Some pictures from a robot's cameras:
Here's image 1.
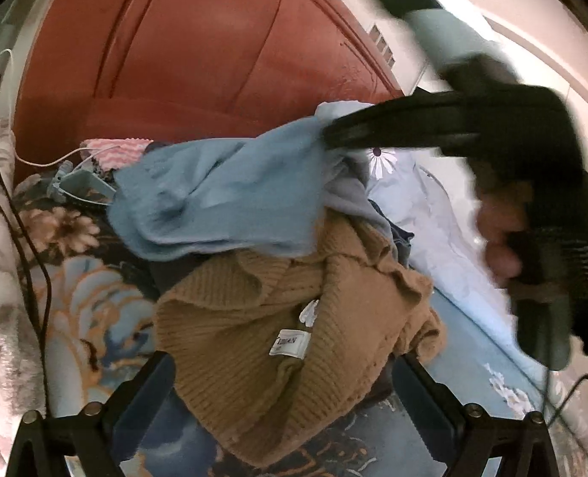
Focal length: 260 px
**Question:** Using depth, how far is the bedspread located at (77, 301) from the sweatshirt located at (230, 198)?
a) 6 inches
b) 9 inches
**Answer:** a)

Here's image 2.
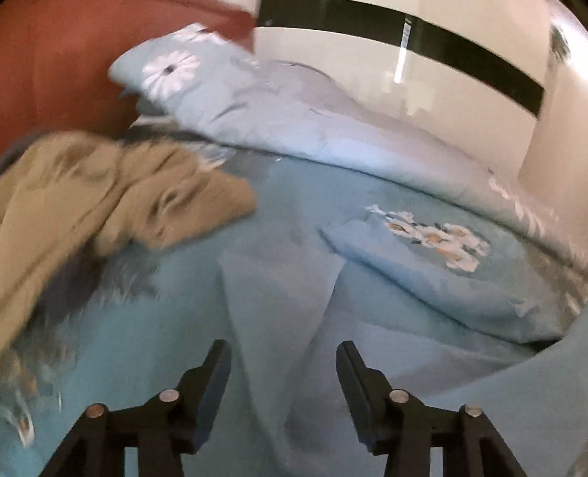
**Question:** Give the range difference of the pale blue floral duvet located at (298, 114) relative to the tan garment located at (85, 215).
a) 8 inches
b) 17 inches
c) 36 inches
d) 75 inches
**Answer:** b)

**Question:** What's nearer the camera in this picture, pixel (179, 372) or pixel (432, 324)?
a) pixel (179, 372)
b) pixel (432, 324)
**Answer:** a)

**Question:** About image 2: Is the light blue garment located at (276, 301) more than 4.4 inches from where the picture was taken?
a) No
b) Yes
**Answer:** b)

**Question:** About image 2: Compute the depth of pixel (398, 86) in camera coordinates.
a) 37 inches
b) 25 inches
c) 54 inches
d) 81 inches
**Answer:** c)

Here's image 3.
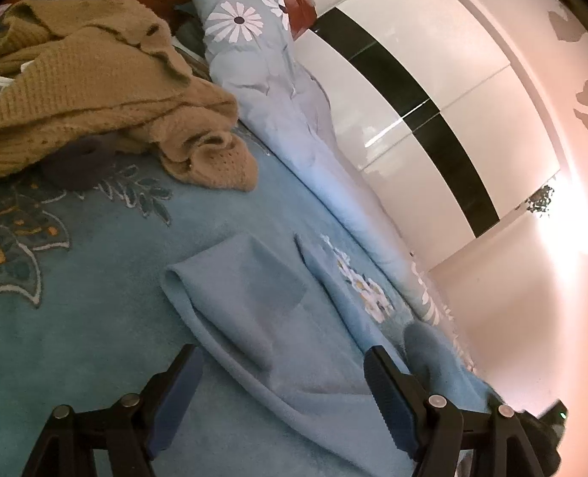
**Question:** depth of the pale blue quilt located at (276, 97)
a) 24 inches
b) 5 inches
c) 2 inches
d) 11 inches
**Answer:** a)

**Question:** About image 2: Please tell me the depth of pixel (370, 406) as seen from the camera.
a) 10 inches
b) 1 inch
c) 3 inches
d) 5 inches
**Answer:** c)

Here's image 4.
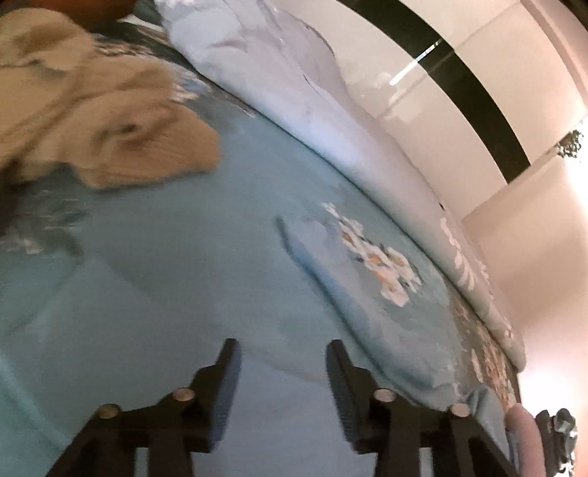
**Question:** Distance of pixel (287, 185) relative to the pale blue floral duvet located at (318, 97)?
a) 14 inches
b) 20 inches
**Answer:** a)

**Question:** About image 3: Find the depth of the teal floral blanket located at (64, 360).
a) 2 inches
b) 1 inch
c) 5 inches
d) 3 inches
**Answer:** d)

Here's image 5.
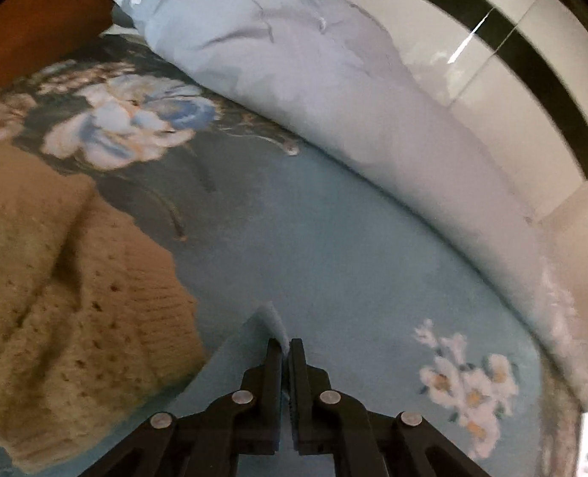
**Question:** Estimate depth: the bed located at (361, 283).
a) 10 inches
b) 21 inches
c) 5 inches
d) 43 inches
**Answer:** a)

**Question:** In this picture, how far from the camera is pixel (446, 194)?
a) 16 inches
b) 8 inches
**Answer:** a)

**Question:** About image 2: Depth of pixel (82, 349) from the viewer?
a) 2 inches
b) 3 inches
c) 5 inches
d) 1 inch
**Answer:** c)

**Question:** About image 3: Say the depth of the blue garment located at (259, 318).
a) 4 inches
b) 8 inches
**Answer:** b)

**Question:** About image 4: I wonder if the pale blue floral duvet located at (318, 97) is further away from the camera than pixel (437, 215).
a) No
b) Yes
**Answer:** a)

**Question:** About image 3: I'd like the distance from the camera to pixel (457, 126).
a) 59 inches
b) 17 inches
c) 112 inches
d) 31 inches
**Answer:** a)

